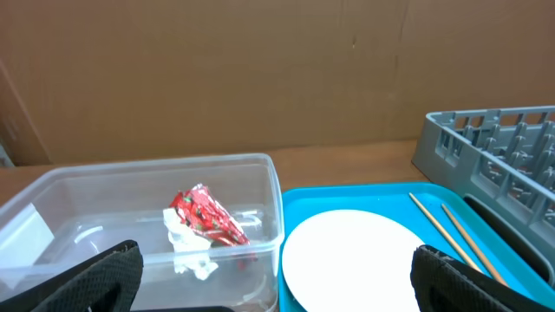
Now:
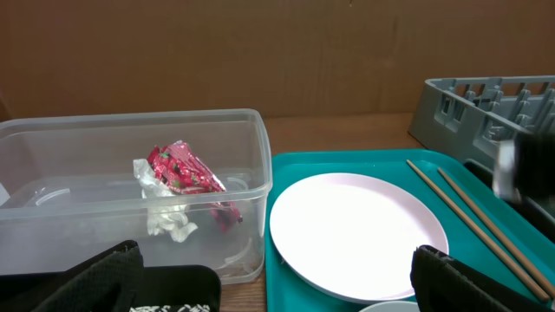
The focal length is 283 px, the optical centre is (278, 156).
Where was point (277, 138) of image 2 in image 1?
[288, 170]
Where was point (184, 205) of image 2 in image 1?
[210, 256]
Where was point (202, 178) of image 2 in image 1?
[221, 221]
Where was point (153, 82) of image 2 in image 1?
[173, 119]
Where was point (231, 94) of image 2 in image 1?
[243, 128]
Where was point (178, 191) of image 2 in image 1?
[200, 234]
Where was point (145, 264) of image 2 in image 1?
[174, 303]
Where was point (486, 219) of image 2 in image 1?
[483, 255]
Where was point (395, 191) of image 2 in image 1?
[396, 228]
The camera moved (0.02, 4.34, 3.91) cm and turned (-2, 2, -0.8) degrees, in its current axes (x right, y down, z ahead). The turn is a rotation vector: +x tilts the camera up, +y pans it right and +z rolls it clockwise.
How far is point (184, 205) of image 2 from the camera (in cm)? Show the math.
Match in image 1: (210, 256)
Lens distortion: small
Corrected for the turn = (210, 256) rotated by (2, -2, 0.8) degrees = (199, 245)
Shift in y = 245 - 205 = 40 px
Pixels from centre = 245 - 156 = 89 px
Depth = (focal length · move down - pixels from centre · move ahead) / shift = (283 · 4.34 - 89 · 3.91) / 40 = (1228.22 - 347.99) / 40 = 880.23 / 40 = 22.0 cm
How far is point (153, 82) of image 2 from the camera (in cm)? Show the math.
Match in image 1: (173, 119)
Lens distortion: small
Corrected for the turn = (173, 119) rotated by (2, -2, 0.8) degrees = (162, 107)
Shift in y = 107 - 82 = 25 px
Pixels from centre = 107 - 156 = -49 px
Depth = (focal length · move down - pixels from centre · move ahead) / shift = (283 · 4.34 - (-49) · 3.91) / 25 = (1228.22 - (-191.59)) / 25 = 1419.81 / 25 = 56.8 cm
